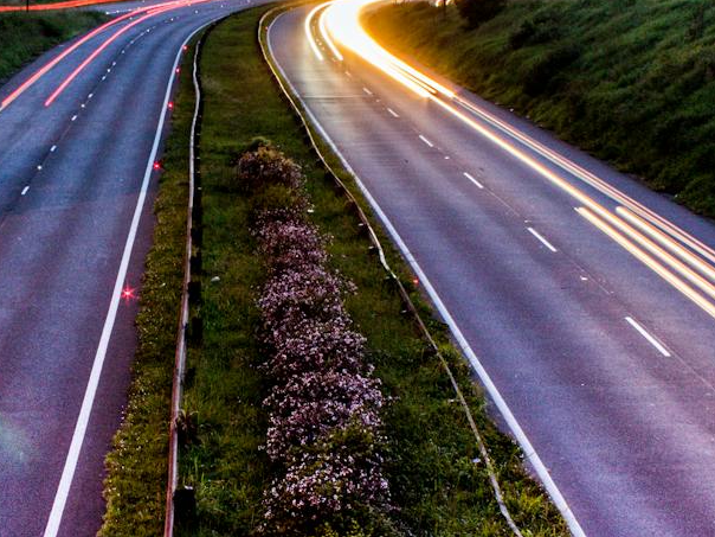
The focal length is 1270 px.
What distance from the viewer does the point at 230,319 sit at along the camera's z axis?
28.1 m

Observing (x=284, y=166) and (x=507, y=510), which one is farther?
(x=284, y=166)

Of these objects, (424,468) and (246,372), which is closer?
(424,468)

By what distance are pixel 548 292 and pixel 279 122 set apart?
83.7 ft

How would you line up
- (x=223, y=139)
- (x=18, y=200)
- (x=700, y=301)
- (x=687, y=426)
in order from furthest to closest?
(x=223, y=139), (x=18, y=200), (x=700, y=301), (x=687, y=426)

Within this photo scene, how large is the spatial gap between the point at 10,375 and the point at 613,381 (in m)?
12.0

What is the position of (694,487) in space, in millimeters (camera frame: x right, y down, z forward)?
(5215, 3477, 21373)

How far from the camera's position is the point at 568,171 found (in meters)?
48.3

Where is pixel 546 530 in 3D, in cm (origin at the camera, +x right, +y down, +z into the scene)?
(264, 379, 1911)

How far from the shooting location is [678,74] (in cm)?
5395

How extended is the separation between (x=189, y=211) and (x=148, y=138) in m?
17.7

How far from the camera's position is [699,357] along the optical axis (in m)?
27.8

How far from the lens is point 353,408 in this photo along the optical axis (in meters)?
21.3

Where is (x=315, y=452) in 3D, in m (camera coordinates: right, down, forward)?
(-0.69, 2.83, 19.77)

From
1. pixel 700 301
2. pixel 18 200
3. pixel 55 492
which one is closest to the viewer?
pixel 55 492

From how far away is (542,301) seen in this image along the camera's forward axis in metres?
31.5

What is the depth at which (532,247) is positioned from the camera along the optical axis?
36739 millimetres

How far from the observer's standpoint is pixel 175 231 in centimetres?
3654

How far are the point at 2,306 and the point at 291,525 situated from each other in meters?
13.8

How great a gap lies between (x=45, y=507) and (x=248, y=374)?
6.56 m

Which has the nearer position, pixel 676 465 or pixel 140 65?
pixel 676 465

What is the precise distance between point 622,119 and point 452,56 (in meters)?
26.3

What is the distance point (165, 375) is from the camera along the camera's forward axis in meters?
24.7
